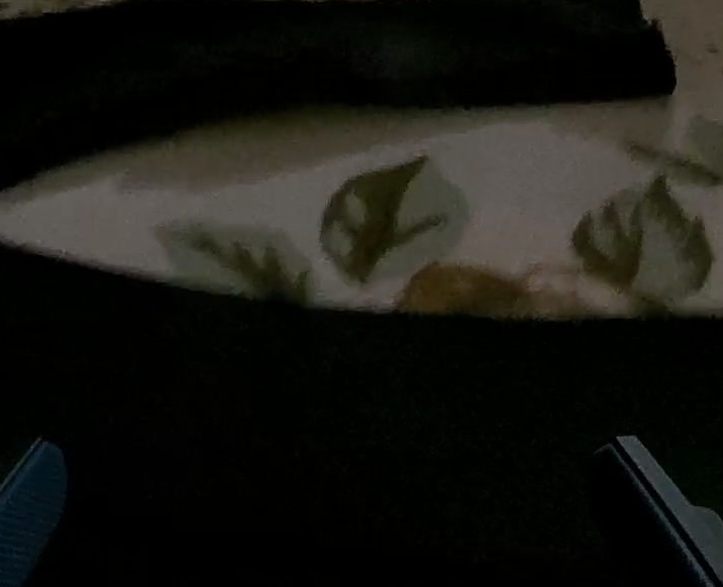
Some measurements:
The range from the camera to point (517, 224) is 8.7 inches.
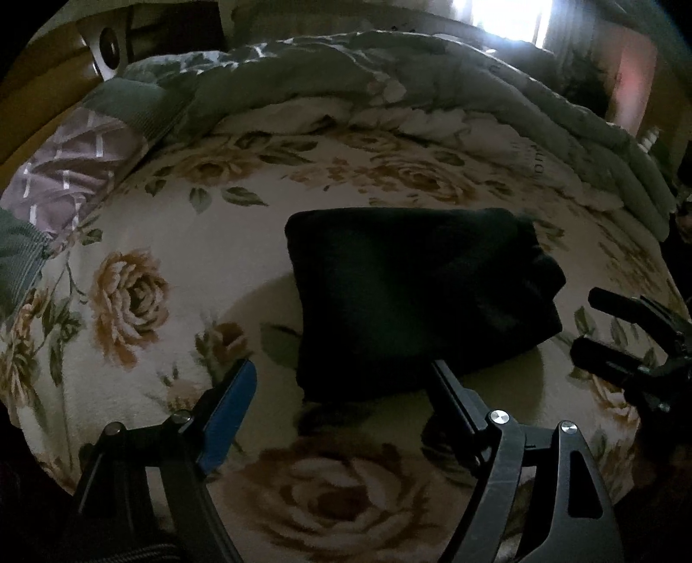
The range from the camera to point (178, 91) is 15.9 inches.
